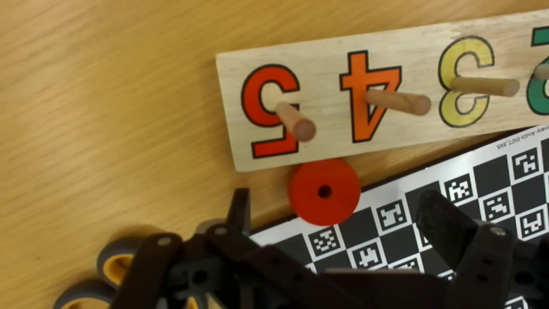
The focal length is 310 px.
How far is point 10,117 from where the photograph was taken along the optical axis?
0.452ft

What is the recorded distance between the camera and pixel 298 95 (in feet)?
0.46

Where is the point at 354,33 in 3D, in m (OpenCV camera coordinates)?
(0.036, -0.057, 0.146)

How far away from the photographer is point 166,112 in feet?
0.48

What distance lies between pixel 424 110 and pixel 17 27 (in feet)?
0.52

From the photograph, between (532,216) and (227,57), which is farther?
(532,216)

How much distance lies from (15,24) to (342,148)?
14.6cm

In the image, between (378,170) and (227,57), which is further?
(378,170)

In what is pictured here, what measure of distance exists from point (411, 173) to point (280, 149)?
0.07m

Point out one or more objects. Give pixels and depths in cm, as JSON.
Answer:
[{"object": "number board", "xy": [420, 73], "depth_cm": 14.1}, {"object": "orange-red circle", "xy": [324, 206], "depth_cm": 15.8}]

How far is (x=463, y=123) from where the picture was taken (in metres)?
0.15

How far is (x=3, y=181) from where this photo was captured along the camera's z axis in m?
0.15

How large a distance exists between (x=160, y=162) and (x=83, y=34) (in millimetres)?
63

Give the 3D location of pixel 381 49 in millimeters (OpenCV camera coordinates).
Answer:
(46, -47, 137)

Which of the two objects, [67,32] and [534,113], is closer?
[67,32]

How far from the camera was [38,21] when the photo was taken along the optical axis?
0.418 ft

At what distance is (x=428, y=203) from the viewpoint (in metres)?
0.15

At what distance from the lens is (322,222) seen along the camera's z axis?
0.16 metres
